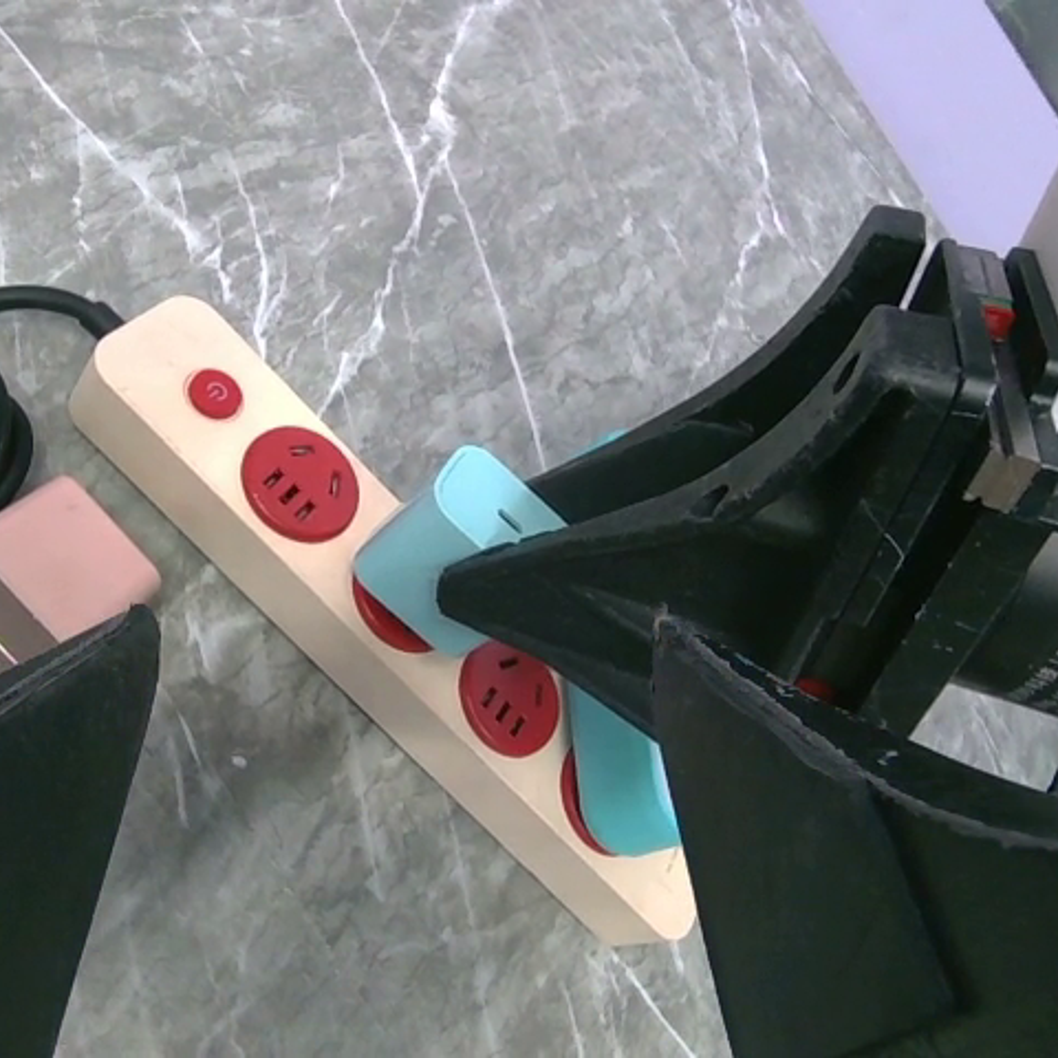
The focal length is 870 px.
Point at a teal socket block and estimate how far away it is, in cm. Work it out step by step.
Location: (474, 508)
Edges: (400, 618), (526, 485)
Apparent size = sqrt((526 - 400)^2 + (618 - 485)^2) = 183 px
Actual size: about 4.8 cm
Distance = focal length * actual size / apparent size = 870 * 4.8 / 183 = 22.8 cm
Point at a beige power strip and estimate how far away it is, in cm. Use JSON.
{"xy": [162, 386], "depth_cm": 23.9}
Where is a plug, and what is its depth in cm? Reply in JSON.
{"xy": [49, 567], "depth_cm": 21.6}
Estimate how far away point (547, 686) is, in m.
0.264
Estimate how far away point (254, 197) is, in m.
0.314
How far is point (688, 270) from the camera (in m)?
0.425
